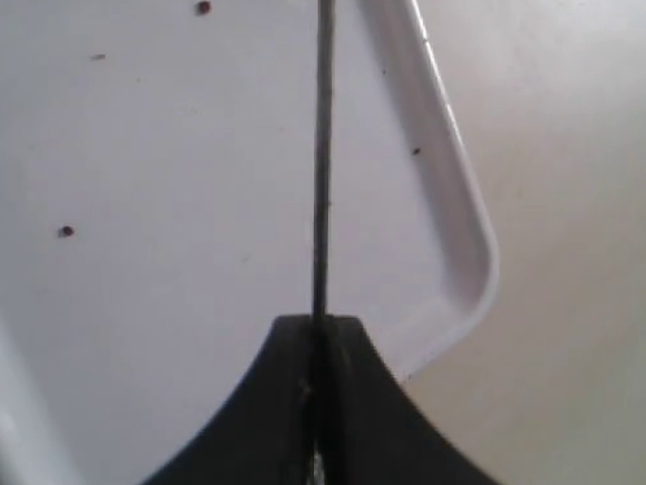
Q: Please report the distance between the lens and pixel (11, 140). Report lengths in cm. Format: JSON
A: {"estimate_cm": 18.4}
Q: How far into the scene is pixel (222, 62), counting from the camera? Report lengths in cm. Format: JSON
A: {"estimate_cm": 21.5}
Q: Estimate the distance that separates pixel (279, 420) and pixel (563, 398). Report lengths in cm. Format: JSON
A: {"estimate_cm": 26.7}
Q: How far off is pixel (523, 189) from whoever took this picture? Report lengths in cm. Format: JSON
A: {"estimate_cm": 29.6}
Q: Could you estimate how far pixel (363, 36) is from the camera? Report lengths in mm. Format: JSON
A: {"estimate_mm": 244}
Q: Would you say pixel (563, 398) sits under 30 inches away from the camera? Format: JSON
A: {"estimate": true}
